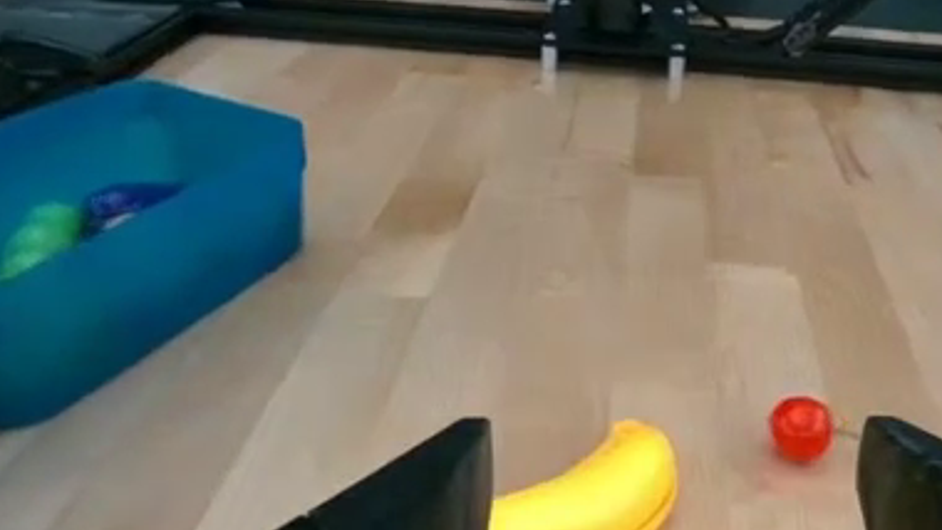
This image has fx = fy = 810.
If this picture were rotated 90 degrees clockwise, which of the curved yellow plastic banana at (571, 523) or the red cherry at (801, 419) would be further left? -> The curved yellow plastic banana
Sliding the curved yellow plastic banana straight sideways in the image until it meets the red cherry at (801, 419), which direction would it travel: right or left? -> Right
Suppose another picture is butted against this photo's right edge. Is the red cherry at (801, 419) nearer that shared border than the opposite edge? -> Yes
